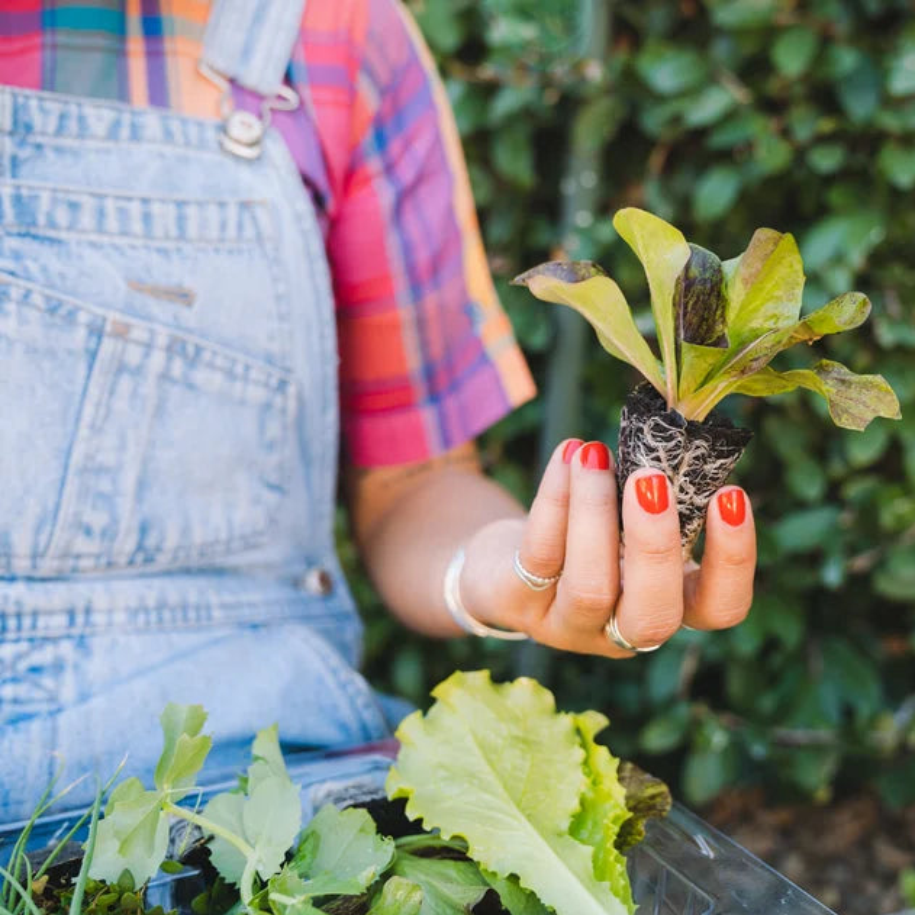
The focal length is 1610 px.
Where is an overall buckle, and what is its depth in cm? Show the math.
Location: (244, 121)
Edge pixels: (197, 68), (264, 134)
Size in the image = √((264 - 197)² + (134 - 68)²) = 94 px
Physical size ≈ 3.4 cm
Depth = focal length · physical size / size in the image = 1610 · 3.4 / 94 = 58.2 cm
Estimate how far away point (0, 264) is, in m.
0.532
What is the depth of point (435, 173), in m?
0.651
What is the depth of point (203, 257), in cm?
57.5
